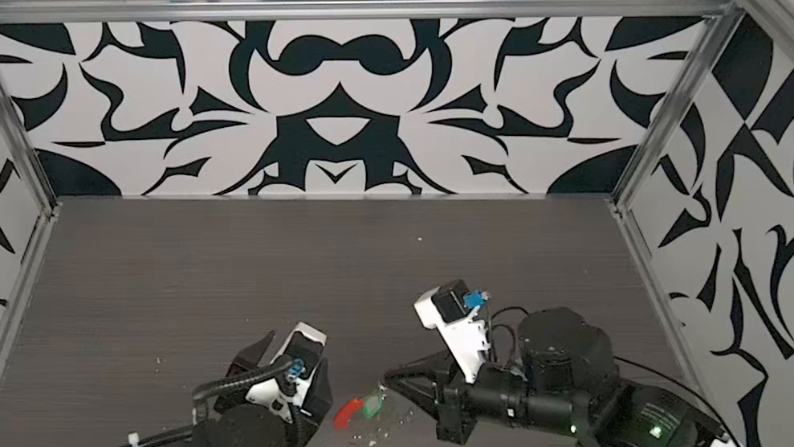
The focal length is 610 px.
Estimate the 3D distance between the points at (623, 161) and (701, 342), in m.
0.373
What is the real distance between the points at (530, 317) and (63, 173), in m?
1.010
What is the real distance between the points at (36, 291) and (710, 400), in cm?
118.2
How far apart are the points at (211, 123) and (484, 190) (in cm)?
57.3
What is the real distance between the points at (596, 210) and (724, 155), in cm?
28.4
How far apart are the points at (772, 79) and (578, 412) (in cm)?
71.3
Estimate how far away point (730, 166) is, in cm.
96.3
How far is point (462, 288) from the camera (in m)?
0.582
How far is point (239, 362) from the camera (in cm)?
59.7
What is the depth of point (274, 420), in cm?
49.3
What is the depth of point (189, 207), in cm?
125.4
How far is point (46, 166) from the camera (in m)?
1.212
